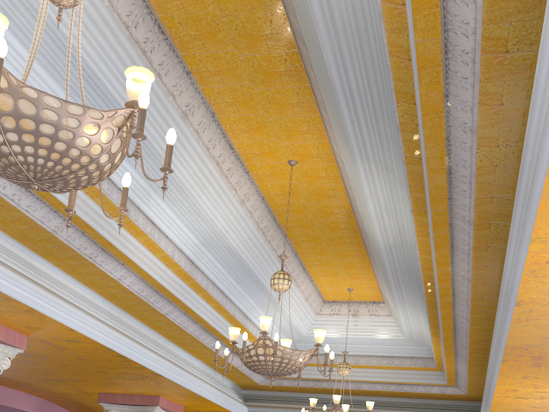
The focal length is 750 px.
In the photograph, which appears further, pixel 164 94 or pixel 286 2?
pixel 164 94

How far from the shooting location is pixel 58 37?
198 inches

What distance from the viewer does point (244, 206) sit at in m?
7.99

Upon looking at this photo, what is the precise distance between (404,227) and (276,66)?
82.5 inches

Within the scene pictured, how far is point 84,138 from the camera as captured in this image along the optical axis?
2977 mm

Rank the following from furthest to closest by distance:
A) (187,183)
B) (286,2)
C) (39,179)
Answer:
(187,183)
(286,2)
(39,179)

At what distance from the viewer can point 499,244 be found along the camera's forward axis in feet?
19.0

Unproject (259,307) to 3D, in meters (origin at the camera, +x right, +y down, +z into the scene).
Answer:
(-0.20, 1.36, 10.30)

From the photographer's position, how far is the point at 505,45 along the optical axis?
3663 millimetres

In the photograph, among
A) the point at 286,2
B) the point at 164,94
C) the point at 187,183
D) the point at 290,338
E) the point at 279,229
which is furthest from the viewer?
the point at 290,338

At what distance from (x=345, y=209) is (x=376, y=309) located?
3.46 meters

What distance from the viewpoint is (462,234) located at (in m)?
5.79

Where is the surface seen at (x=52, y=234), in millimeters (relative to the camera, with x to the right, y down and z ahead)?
(-1878, 234, 6426)

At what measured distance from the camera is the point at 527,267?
4.59m

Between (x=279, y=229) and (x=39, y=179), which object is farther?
(x=279, y=229)

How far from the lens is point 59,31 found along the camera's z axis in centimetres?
499

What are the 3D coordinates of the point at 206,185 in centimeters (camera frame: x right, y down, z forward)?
(-64, -17, 721)

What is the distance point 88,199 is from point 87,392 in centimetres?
593

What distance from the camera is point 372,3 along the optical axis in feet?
14.4

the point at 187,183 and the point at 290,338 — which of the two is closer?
the point at 187,183

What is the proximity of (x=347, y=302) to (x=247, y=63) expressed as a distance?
6.11m

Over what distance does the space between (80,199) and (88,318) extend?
159 cm

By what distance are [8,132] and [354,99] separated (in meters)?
2.98
